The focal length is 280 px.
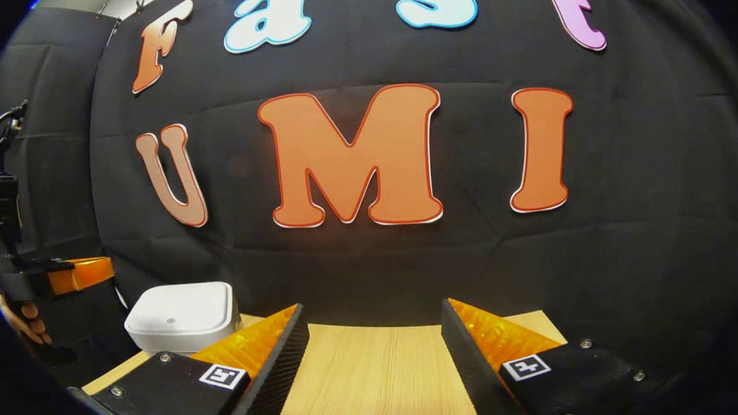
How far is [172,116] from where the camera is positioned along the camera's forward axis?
499 mm

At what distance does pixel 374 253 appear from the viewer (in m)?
0.586

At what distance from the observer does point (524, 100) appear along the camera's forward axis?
45.9 centimetres

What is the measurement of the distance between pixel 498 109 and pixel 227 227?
2.198 feet

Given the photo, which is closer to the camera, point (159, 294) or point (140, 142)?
point (159, 294)

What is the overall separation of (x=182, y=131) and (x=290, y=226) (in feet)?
1.188

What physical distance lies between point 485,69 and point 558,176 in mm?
309

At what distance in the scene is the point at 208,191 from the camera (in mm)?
560

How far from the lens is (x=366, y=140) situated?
1.640ft

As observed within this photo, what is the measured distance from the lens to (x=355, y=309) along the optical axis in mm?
655

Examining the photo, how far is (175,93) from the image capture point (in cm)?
48.9

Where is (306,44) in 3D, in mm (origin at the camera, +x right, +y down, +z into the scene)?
(-134, -396, 478)

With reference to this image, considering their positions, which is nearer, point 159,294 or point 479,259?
point 159,294

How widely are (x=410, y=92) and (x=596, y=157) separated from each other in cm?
48.7

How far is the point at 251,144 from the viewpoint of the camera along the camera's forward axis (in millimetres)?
535

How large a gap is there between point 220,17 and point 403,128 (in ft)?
1.959

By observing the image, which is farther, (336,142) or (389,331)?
(389,331)

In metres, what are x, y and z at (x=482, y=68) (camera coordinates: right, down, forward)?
(0.236, -0.318, 0.455)

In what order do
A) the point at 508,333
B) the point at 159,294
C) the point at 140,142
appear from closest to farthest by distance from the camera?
the point at 508,333 → the point at 159,294 → the point at 140,142

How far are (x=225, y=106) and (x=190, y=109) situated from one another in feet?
0.326

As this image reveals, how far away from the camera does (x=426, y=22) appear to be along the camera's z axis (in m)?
0.440

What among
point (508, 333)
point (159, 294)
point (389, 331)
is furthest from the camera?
point (389, 331)

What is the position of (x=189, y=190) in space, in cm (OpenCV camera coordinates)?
(-41.7, -3.7, 53.4)
